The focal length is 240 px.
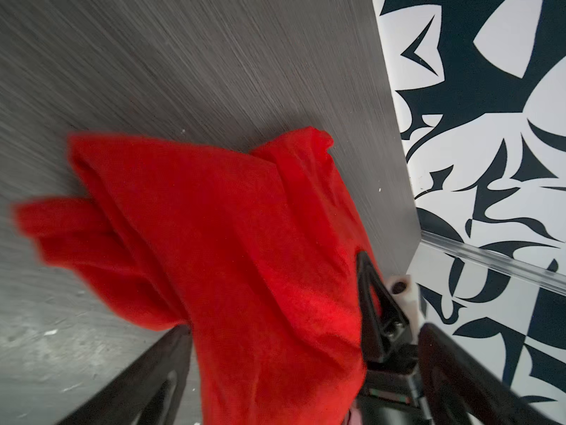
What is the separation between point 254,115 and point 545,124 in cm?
43.7

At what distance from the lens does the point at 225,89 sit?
0.203 m

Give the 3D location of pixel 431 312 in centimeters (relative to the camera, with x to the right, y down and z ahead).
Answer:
(44.1, 27.7, 67.9)

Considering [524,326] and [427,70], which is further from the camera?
[524,326]

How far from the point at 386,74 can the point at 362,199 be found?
0.194 m

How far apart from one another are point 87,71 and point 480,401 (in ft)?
0.741

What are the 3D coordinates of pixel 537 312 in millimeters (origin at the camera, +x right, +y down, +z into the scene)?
(649, 240, 564)

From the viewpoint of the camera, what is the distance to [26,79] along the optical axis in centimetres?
13.3

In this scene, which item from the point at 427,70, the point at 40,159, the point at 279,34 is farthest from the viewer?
the point at 427,70

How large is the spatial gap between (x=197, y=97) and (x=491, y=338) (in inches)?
32.50

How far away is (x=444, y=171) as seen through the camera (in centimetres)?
51.5

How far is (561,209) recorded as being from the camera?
42.1cm

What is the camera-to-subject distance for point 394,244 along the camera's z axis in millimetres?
582

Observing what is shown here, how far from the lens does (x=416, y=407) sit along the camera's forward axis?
0.173m

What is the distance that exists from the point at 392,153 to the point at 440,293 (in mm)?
487

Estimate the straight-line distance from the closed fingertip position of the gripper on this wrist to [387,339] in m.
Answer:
0.117

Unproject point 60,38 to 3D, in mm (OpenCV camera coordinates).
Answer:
(-121, -89, 137)

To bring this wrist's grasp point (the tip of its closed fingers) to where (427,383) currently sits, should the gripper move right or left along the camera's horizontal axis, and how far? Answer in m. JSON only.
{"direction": "right", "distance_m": 0.047}

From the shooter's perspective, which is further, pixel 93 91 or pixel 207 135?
pixel 207 135

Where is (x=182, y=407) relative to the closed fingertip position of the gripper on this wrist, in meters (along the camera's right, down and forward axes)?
(-0.110, 0.139, 0.164)

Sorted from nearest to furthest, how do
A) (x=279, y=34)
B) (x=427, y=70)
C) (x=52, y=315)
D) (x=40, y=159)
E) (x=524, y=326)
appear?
1. (x=40, y=159)
2. (x=52, y=315)
3. (x=279, y=34)
4. (x=427, y=70)
5. (x=524, y=326)

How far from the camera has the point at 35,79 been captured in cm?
13.6

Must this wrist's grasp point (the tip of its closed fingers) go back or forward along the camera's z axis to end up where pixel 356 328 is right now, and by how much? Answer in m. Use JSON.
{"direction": "forward", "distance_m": 0.077}

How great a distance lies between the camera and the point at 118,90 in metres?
0.159

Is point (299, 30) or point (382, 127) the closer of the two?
point (299, 30)

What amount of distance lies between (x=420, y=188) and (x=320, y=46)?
1.606 ft

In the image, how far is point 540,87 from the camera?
29.5cm
